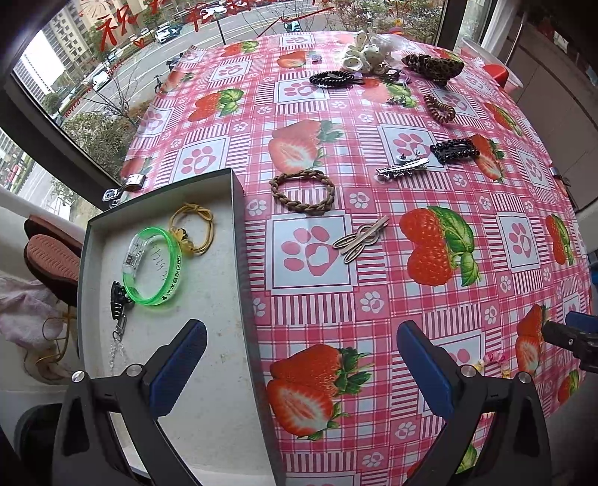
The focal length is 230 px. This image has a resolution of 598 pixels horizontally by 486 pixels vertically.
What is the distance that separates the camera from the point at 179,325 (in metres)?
0.181

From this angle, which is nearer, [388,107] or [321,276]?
[321,276]

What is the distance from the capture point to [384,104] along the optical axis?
0.823 feet

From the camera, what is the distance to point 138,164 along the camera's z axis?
262mm

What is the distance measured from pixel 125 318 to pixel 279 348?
0.169 meters

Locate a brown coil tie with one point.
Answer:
[439,106]

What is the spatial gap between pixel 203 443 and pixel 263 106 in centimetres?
39.5

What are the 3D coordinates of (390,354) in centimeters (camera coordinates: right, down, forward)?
(7.3, 8.1, 16.7)

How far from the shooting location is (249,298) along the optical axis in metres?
0.180

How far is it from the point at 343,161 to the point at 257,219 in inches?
4.19

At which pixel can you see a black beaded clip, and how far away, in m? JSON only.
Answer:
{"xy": [453, 149], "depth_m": 0.217}

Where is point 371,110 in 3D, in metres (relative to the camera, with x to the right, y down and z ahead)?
(0.091, -0.189, 0.248)

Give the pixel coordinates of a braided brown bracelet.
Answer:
(302, 191)

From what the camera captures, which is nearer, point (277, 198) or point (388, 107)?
point (277, 198)

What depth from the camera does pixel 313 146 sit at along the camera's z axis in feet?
0.764

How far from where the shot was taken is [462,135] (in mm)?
232

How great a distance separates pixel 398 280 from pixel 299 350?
101 millimetres

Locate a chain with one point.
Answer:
(117, 299)

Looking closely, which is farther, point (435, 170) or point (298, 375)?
point (435, 170)

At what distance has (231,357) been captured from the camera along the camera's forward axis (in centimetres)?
17.2

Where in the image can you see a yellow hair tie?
[194, 228]

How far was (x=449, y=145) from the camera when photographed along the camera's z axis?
215 millimetres

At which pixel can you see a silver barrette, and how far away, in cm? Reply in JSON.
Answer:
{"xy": [402, 168], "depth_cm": 20.9}
